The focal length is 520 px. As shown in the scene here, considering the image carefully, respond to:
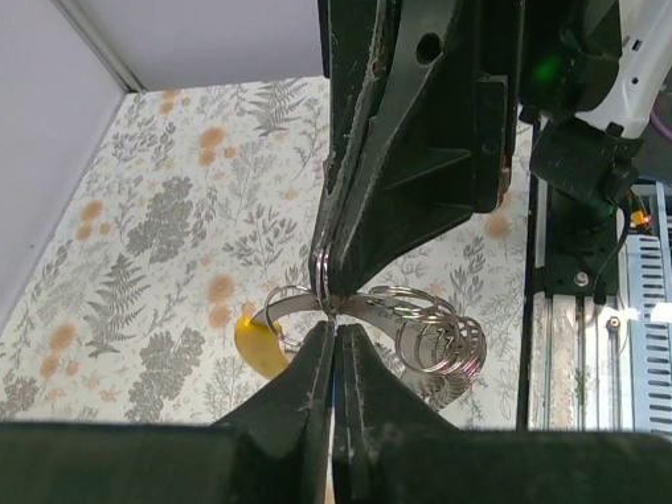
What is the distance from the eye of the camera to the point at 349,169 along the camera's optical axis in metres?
0.154

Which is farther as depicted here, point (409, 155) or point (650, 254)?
point (650, 254)

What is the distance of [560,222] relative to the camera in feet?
1.782

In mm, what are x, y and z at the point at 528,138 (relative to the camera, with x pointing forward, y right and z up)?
(638, 239, 141)

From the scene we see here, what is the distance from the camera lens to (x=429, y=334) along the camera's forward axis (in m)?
0.156

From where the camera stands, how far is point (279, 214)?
0.693m

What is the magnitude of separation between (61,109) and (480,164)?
2.813 feet

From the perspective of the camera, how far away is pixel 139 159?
0.844 meters

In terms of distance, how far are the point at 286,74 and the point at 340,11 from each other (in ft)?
2.501

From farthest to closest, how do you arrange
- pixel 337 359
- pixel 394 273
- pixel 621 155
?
pixel 394 273 > pixel 621 155 > pixel 337 359

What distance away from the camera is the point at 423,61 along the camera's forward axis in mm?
160

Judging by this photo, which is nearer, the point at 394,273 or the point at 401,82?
the point at 401,82

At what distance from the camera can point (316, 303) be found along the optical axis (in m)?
0.152

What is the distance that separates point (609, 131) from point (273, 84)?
555mm

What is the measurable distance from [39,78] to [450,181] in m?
0.840

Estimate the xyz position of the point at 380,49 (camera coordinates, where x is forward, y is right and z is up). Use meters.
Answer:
(0.166, 0.014, 0.064)

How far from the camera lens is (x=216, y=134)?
2.690 ft

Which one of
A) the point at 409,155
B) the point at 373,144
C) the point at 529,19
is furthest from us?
the point at 529,19

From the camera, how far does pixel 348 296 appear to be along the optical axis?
0.486 ft

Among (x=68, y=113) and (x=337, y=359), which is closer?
(x=337, y=359)

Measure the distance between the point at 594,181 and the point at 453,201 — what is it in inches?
12.06

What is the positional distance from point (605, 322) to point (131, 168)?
2.343 ft

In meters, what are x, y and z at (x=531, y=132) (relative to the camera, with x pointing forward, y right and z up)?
(0.641, 0.244, 0.148)
